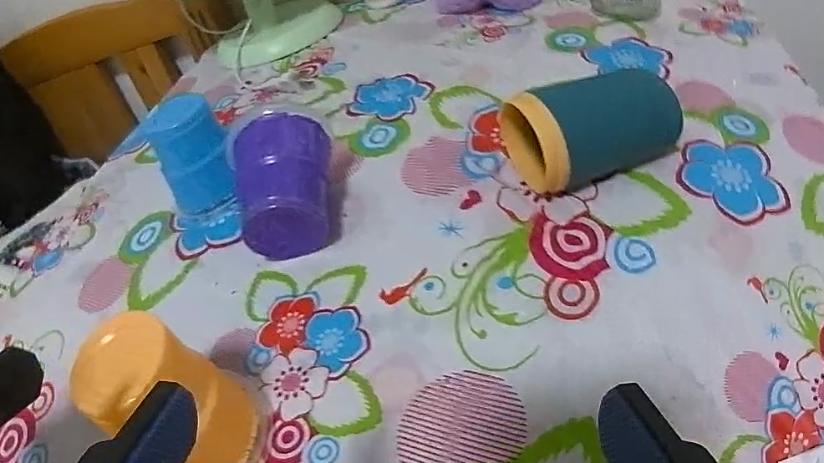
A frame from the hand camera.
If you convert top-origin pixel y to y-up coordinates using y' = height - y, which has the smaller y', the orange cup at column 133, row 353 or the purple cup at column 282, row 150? the orange cup
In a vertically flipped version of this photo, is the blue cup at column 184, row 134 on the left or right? left
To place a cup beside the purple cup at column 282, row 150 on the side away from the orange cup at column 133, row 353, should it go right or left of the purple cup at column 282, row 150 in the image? right
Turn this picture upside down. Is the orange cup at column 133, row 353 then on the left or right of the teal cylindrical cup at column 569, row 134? right
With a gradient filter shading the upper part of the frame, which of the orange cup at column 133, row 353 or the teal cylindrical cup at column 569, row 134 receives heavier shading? the teal cylindrical cup
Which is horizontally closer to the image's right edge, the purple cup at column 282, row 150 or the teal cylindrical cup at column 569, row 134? the teal cylindrical cup
